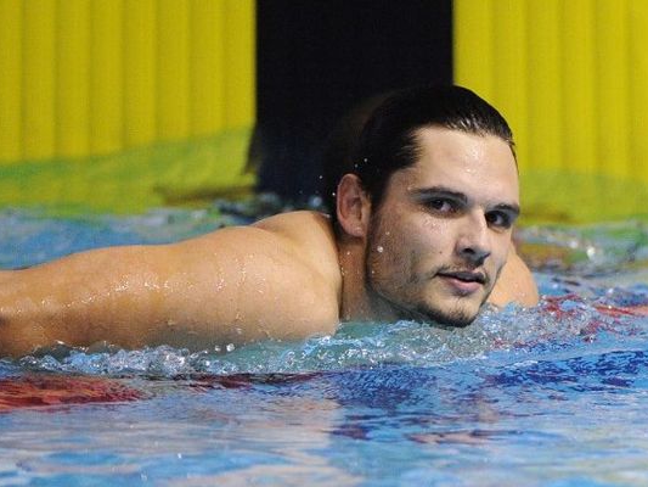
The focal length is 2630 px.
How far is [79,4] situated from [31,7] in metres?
0.18

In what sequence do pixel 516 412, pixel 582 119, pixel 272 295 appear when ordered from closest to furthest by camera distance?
pixel 516 412, pixel 272 295, pixel 582 119

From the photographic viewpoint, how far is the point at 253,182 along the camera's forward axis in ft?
30.6

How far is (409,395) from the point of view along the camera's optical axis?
14.1ft

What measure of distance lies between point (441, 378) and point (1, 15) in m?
5.36

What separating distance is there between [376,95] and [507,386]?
519cm

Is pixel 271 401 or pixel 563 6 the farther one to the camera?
pixel 563 6

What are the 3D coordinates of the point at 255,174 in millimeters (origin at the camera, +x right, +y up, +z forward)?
(-242, 244, 9367)

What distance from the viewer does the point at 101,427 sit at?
3.62 meters

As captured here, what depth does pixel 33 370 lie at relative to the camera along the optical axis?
4.57 m

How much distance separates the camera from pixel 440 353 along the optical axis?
5036mm

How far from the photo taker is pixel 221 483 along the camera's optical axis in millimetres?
2933

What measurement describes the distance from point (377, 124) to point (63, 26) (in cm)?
421

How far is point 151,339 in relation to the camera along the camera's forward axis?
4.72m

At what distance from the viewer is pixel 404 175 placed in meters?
5.34

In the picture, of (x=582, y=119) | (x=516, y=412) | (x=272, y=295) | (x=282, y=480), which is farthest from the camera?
(x=582, y=119)

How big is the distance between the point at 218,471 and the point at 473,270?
2.08m

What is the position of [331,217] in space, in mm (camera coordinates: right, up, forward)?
(16, 57, 5715)

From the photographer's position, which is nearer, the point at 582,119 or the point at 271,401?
the point at 271,401

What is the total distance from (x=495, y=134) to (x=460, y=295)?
1.36 feet

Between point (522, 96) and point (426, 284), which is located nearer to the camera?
point (426, 284)

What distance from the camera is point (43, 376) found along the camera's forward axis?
14.7ft

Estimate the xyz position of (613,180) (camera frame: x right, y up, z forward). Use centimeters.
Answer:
(104, 22, 946)
